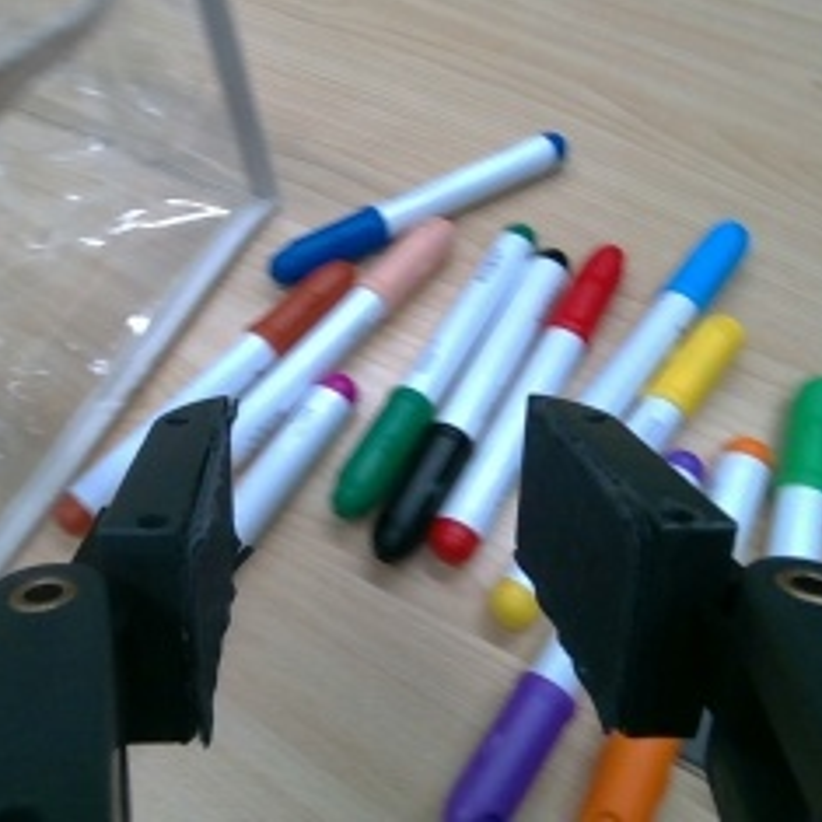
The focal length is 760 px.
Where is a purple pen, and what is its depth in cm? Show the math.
Location: (501, 767)
Opposite edges: (495, 725), (548, 758)
Size in pixels = √((548 - 495)² + (758 - 725)²) = 62 px
Actual size ≈ 1.6 cm
Depth = focal length × actual size / size in pixels = 760 × 1.6 / 62 = 19.6 cm
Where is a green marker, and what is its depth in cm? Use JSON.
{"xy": [372, 470], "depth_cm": 23.7}
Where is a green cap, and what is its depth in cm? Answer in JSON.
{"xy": [816, 414], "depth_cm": 24.4}
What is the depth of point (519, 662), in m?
0.22
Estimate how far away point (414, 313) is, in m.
0.28
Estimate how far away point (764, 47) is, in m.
0.36
